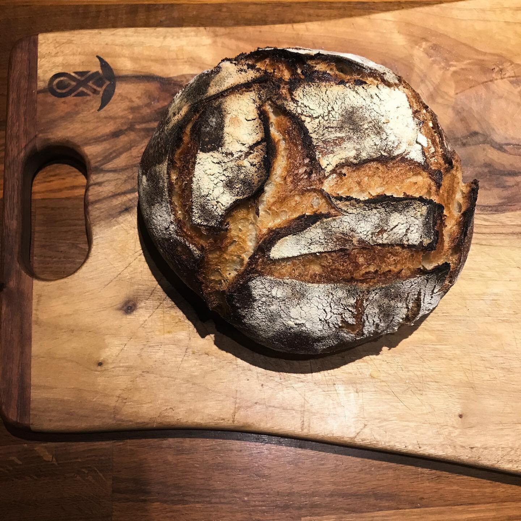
<question>Let me know the depth of the cutting board handle hole at (55,215). Measure in mm.</question>
<answer>The cutting board handle hole at (55,215) sits about 517 mm away.</answer>
<question>The point at (211,390) from the round sourdough loaf at (308,199), distance in mm?</question>
<answer>It comes to 162 mm.</answer>
<question>I'm trying to tell which is farther from the camera, the point at (211,390) or the point at (259,231).</question>
<answer>The point at (211,390) is farther.</answer>
<question>Give me the depth of the round sourdough loaf at (308,199). Measure in mm.</question>
<answer>I'd estimate 410 mm.</answer>
